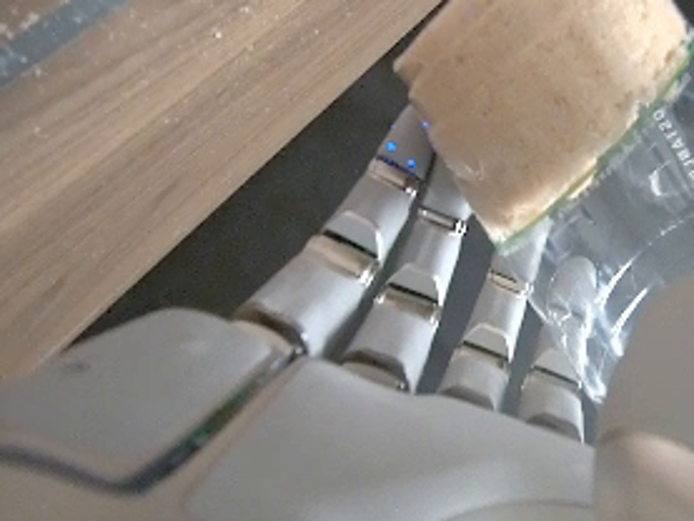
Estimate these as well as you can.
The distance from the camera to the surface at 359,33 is 47cm.
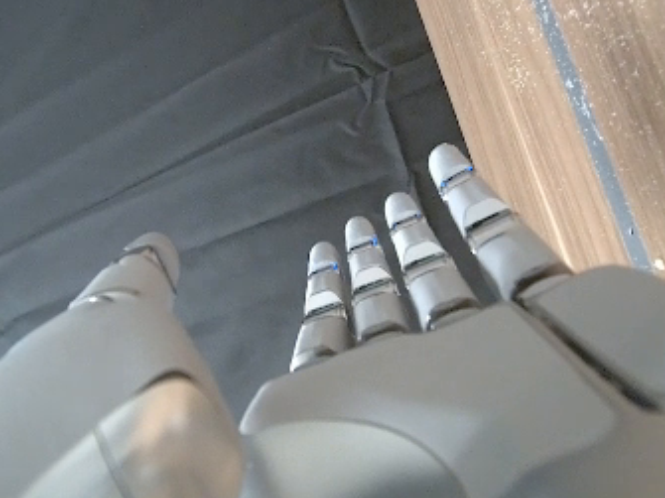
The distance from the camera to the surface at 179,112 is 56cm.
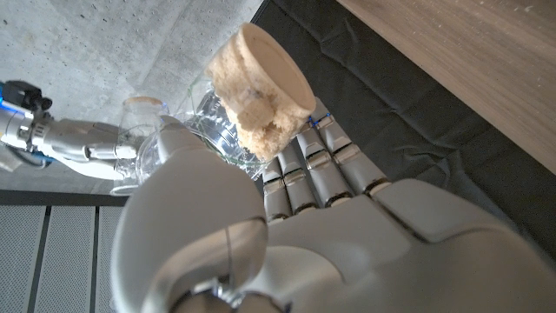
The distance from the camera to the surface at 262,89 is 10cm.
